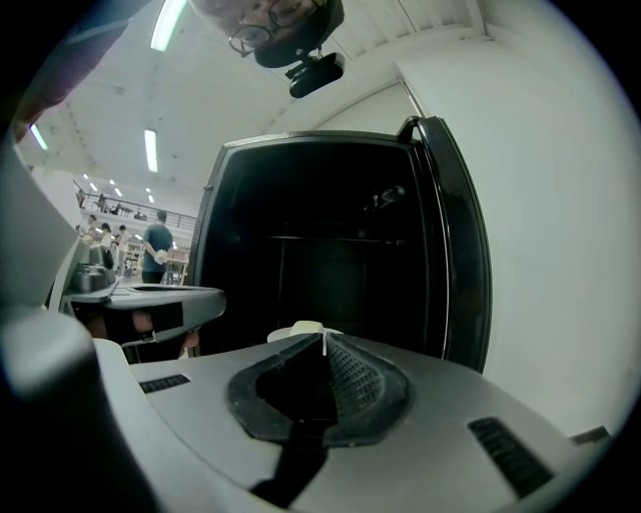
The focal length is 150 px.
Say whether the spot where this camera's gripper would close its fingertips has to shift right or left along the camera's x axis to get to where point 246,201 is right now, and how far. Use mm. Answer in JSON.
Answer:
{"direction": "left", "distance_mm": 174}

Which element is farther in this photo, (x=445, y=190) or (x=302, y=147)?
(x=302, y=147)

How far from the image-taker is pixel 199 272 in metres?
0.199

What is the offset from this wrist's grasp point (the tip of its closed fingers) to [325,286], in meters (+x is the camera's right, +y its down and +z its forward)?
(0.014, 0.052, 0.409)

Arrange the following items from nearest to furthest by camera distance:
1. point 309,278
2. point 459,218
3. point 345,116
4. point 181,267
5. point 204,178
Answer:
1. point 459,218
2. point 309,278
3. point 345,116
4. point 204,178
5. point 181,267

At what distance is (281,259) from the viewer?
21.36 inches

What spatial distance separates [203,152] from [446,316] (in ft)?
12.488

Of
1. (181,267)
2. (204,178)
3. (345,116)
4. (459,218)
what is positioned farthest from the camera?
(181,267)

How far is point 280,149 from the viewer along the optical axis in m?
0.248

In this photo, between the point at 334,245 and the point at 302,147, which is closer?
the point at 302,147

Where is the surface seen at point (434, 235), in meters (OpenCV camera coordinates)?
(0.152, -0.027, 0.180)

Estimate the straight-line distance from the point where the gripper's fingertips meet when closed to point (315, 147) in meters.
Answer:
0.288

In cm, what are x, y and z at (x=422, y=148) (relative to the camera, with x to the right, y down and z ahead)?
(16.8, -18.1, 19.8)

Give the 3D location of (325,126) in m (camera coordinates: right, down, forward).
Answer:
(0.026, -1.656, 1.602)

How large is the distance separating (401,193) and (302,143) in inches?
7.80

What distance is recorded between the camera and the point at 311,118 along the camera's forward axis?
5.390 feet

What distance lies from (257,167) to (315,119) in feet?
7.090

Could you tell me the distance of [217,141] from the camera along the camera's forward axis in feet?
6.717

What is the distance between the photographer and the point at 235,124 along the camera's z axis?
1845 millimetres

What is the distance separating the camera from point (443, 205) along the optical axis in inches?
6.48

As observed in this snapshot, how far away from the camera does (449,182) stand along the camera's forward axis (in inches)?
6.21

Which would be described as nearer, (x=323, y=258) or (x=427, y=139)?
(x=427, y=139)

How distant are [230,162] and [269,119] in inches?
107.12

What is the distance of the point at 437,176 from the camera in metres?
0.172

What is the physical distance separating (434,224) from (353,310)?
39.0cm

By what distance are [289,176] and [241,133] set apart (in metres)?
2.942
